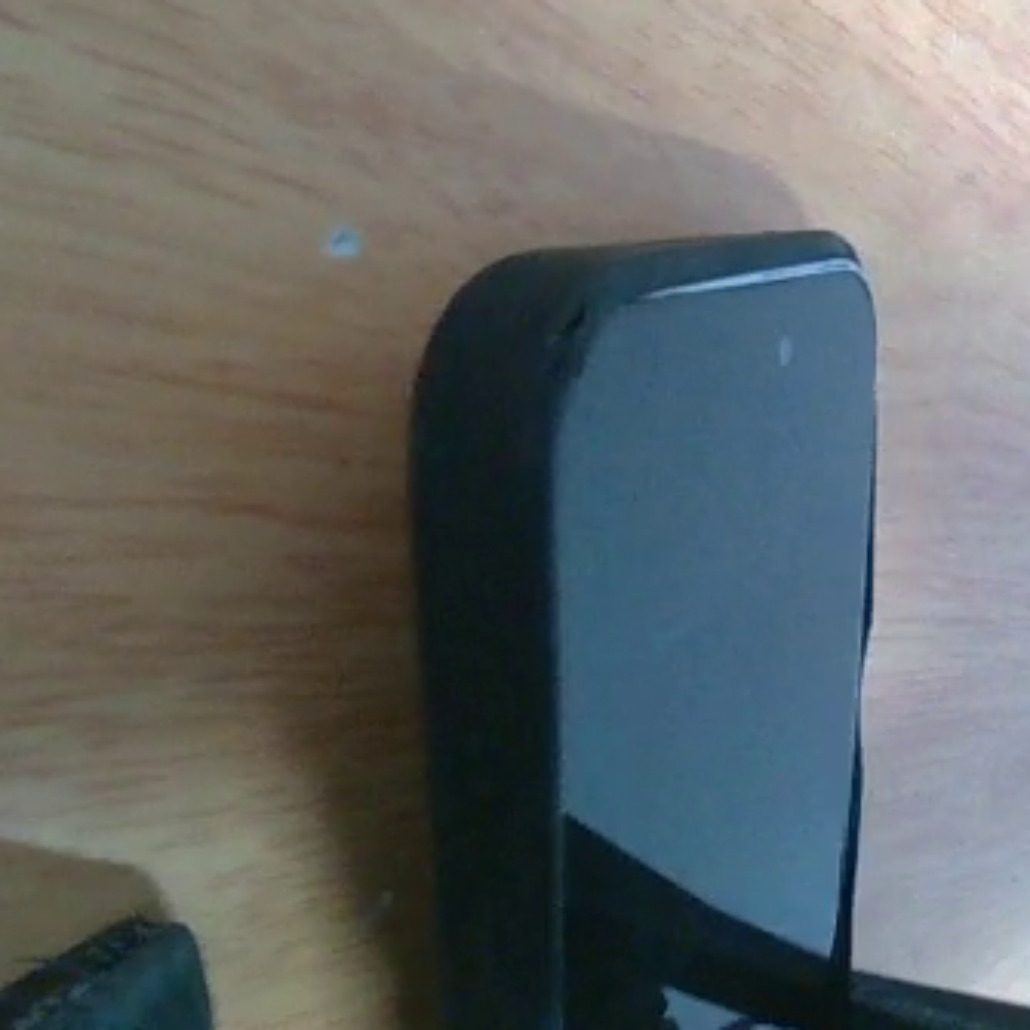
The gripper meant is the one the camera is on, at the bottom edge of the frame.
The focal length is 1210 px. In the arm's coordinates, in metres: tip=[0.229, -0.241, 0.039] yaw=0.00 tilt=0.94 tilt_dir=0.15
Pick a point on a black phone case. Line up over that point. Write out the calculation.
Black phone case: at (487, 730)
Going straight down, the gripper lands at: (535, 922)
Gap right in the image ≈ 0.000 m
Gap up in the image ≈ 0.017 m
Image right, in the arm's axes = (cos(yaw), sin(yaw)) = (cos(0.00), sin(0.00)) = (1.000, 0.000)
Image up, in the arm's axes = (-sin(yaw), cos(yaw)) = (0.000, 1.000)
Move = gap right * image right + gap up * image up = 0.000 * (1.000, 0.000) + 0.017 * (0.000, 1.000) = (0.000, 0.017) m
Goal = tip + move = (0.229, -0.241) + (0.000, 0.017) = (0.229, -0.224) m
Distance to move = sqrt(0.000^2 + 0.017^2) = 0.017 m
Lined up before the move (within 0.02 m)? 0.017 < 0.02, so yes
